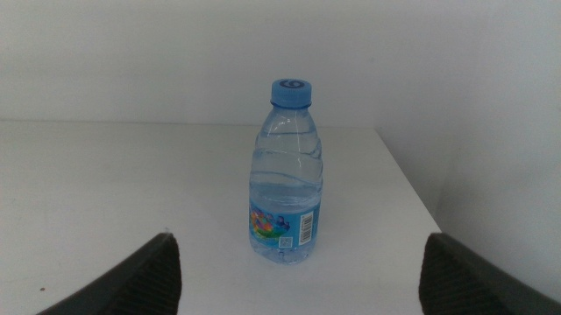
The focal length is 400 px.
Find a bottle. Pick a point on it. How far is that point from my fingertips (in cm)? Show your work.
Where the fingertips would meet: pixel (299, 266), depth ≈ 11.9 cm
Bottle: pixel (287, 164), depth ≈ 32.5 cm
Ahead = object depth - fingertip depth = 32.5 - 11.9 = 20.6 cm
Right of the fingertips ≈ 0.3 cm
Down from the fingertips ≈ -2.8 cm
Distance = sqrt(ahead^2 + right^2 + down^2) = sqrt(20.6^2 + 0.3^2 + (-2.8)^2) = 20.8 cm
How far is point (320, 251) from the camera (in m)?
0.387
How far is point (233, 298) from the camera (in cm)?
32.9
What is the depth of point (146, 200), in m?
0.448
